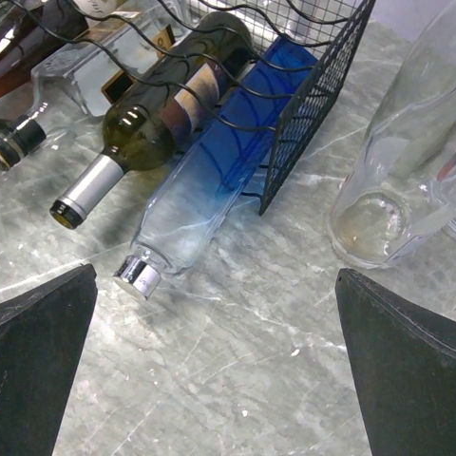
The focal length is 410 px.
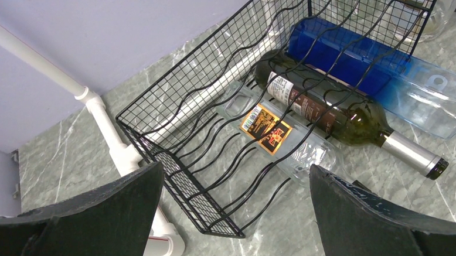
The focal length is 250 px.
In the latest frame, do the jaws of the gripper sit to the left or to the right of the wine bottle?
left
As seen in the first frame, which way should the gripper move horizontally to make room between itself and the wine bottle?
right
